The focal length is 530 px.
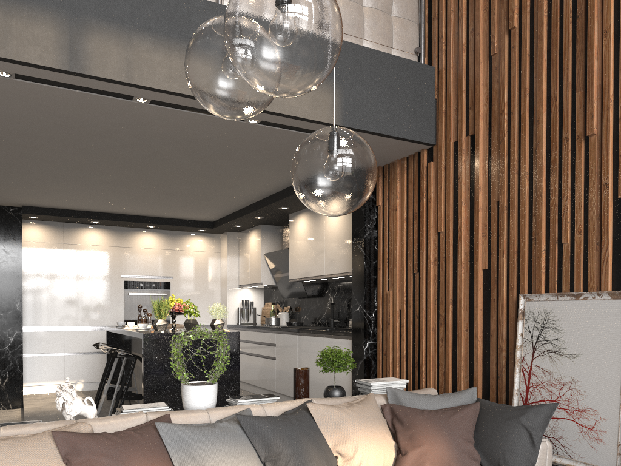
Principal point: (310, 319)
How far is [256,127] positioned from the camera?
377 cm

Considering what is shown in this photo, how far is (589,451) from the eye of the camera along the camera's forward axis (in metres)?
2.94

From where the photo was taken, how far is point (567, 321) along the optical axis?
10.2 ft

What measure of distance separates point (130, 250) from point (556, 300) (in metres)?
6.05

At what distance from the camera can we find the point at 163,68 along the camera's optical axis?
123 inches

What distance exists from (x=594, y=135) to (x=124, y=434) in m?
2.97

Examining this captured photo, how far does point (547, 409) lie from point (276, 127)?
2564mm

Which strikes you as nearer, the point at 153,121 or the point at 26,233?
the point at 153,121

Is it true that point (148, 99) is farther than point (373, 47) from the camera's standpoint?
No

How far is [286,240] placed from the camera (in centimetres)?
704

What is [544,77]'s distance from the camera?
10.8 ft

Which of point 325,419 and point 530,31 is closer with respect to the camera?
point 325,419

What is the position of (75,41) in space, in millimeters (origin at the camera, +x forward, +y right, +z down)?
(2898, -1283, -1517)

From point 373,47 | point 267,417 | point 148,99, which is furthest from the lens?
point 373,47

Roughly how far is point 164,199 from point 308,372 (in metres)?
3.63

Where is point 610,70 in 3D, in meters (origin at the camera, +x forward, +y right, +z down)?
(2.91, 1.64, -1.36)

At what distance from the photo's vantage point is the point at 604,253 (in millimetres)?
2944

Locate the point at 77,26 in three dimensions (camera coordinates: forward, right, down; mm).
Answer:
(2902, -1275, -1601)

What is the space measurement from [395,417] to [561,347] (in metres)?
1.06

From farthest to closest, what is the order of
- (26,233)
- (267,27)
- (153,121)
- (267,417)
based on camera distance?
(26,233), (153,121), (267,417), (267,27)

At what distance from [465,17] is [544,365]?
258 cm

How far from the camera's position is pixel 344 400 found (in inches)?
129

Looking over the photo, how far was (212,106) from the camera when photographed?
4.25ft
